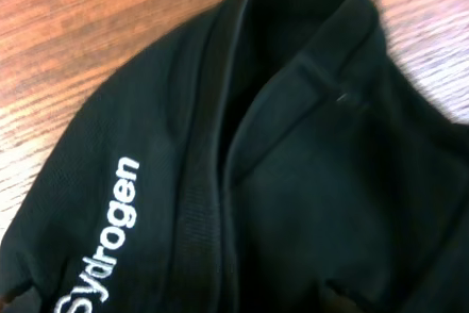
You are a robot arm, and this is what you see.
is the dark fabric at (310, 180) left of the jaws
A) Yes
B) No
B) No

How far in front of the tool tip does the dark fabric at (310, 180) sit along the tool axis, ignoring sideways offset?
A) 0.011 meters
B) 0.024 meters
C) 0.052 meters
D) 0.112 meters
B) 0.024 meters

